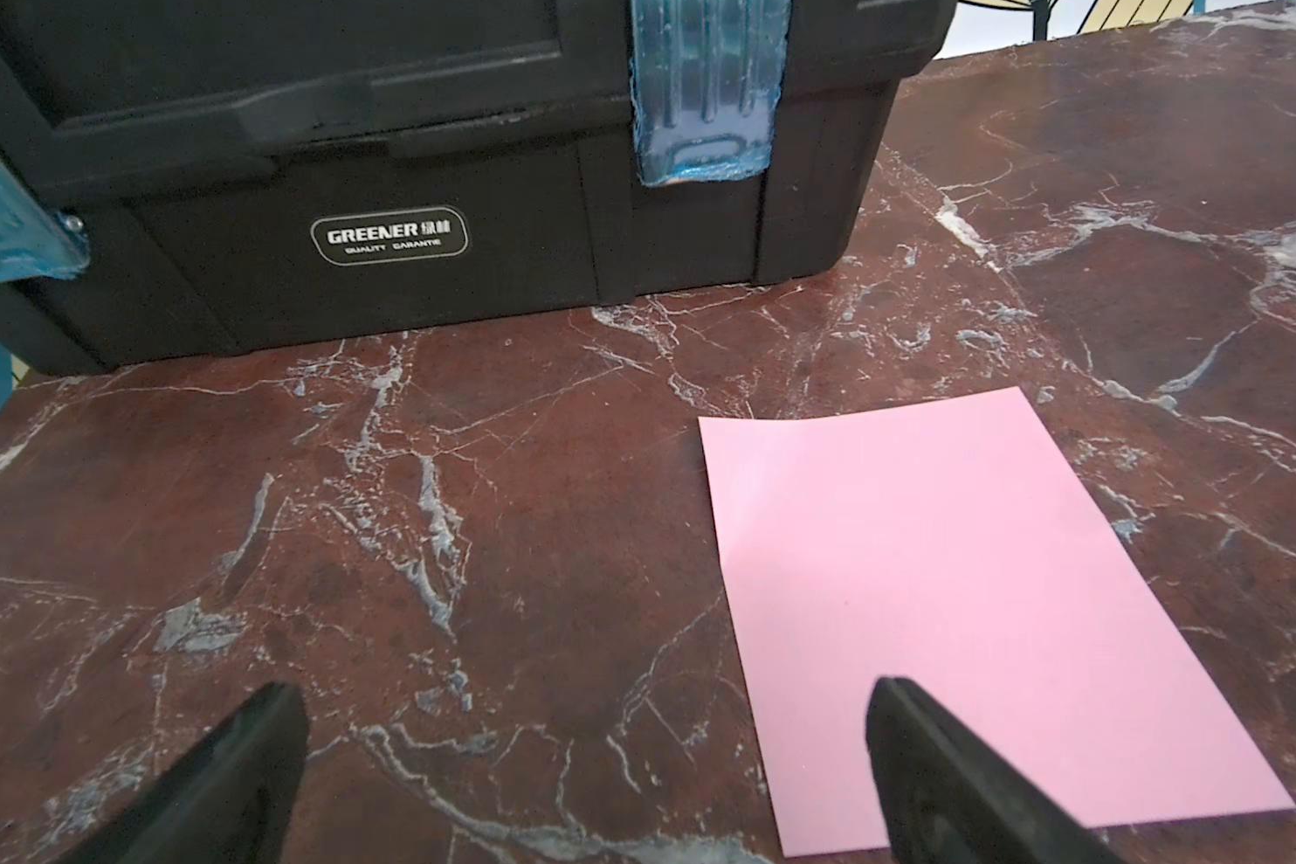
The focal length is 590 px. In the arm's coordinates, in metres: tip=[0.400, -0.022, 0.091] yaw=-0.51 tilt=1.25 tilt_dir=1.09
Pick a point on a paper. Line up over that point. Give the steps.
Paper: pixel (920, 549)
Where the gripper would land: (614, 807)
Gap right in the image ~ 0.100 m
Gap up in the image ~ 0.061 m
Image right, in the arm's axes = (cos(yaw), sin(yaw)) = (cos(-0.51), sin(-0.51)) = (0.873, -0.488)
Image up, in the arm's axes = (-sin(yaw), cos(yaw)) = (0.488, 0.873)
Move = gap right * image right + gap up * image up = 0.100 * (0.873, -0.488) + 0.061 * (0.488, 0.873) = (0.117, 0.004) m
Goal = tip + move = (0.400, -0.022) + (0.117, 0.004) = (0.517, -0.018) m
Distance to move = sqrt(0.117**2 + 0.004**2) = 0.117 m
Lined up already (within 0.02 m)? 0.117 >= 0.02, so no
